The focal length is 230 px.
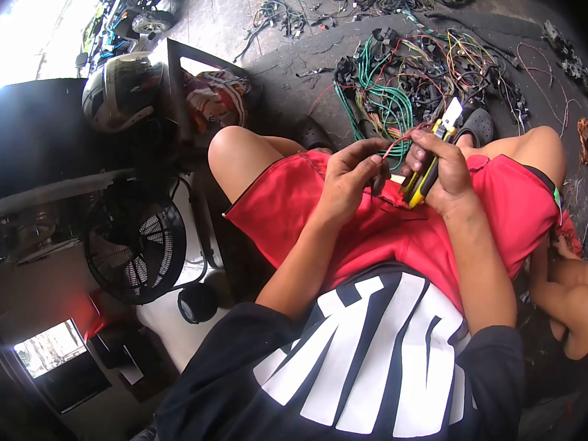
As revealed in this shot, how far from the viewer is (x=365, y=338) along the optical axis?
0.210 m

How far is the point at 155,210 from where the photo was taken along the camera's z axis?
3.357ft

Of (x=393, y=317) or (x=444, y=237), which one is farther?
(x=444, y=237)

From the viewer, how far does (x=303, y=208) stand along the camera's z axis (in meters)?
0.343

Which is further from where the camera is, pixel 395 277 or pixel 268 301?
pixel 268 301

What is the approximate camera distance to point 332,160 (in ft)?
0.892

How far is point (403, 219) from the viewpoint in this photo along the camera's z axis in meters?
0.334

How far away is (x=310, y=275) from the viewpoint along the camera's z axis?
0.305 metres

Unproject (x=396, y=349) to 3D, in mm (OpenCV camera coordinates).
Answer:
(119, 146, 211)

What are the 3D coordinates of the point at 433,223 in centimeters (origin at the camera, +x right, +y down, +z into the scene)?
(22.2, 0.5, 31.2)

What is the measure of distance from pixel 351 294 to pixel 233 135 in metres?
0.305

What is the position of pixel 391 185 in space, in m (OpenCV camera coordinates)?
(0.173, -0.062, 0.373)

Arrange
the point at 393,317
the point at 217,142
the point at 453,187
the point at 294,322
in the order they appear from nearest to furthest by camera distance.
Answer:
the point at 453,187 → the point at 393,317 → the point at 294,322 → the point at 217,142

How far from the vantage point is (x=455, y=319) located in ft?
0.734

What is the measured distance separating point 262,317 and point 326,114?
2.482 feet

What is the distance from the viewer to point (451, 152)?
0.201 metres

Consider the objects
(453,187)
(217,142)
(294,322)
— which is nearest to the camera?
(453,187)

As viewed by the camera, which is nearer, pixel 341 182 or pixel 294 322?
pixel 341 182

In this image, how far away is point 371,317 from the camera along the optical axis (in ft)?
0.736

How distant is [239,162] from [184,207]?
895 mm

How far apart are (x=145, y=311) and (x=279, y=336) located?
2.227 meters

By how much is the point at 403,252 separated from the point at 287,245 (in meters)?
0.170

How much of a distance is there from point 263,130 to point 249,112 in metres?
0.128
